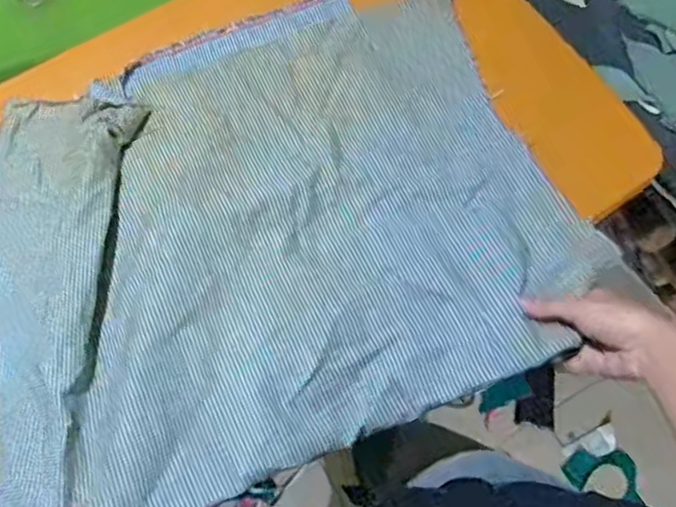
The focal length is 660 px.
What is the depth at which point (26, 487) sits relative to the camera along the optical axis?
53.1cm

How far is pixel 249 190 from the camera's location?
0.673 meters

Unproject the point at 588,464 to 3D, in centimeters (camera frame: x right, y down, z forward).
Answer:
(44.5, 37.4, 129.9)

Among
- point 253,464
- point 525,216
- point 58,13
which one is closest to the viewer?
point 253,464

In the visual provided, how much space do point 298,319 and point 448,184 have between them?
0.652ft

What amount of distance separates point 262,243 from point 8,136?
0.309m

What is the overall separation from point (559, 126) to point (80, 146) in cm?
53.0

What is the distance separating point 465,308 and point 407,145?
0.180 m

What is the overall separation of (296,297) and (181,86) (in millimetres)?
273

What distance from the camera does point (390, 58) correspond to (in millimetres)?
724

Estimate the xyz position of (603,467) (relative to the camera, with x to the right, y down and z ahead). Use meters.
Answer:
(0.452, 0.363, 1.250)

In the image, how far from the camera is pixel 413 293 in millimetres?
634

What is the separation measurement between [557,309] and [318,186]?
251 millimetres

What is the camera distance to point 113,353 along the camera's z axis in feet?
1.948

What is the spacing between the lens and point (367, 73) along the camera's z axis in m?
0.721

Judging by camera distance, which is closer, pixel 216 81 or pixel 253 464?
pixel 253 464

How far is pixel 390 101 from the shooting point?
70.6 cm

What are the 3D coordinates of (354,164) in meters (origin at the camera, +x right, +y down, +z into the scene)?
(0.015, -0.094, 0.681)

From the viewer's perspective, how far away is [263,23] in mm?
745

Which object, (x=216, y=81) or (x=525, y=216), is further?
(x=216, y=81)

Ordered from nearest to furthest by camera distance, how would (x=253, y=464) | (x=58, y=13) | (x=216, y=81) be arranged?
(x=253, y=464)
(x=216, y=81)
(x=58, y=13)

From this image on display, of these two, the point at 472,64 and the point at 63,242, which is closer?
the point at 63,242

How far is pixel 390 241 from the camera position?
65.3 centimetres
